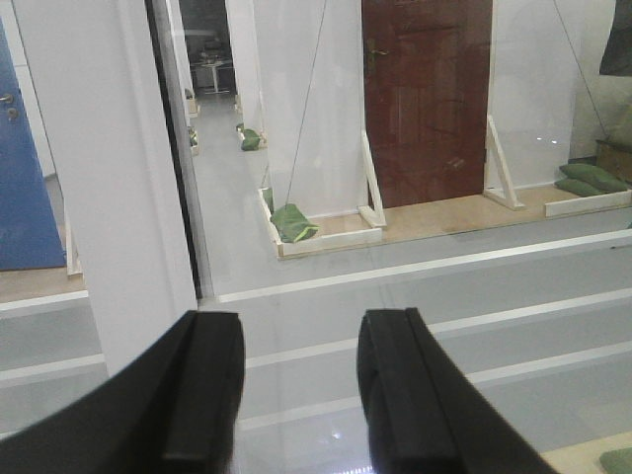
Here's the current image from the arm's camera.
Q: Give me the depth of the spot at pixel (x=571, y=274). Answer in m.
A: 0.421 m
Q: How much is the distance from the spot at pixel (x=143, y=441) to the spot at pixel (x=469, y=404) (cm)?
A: 5.1 cm
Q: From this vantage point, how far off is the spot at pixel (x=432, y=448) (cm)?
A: 7.0 cm
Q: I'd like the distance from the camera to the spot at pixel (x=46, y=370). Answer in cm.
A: 40.4 cm
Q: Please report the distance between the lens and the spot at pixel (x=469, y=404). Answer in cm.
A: 8.0 cm
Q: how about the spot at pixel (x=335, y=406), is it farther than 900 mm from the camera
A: No
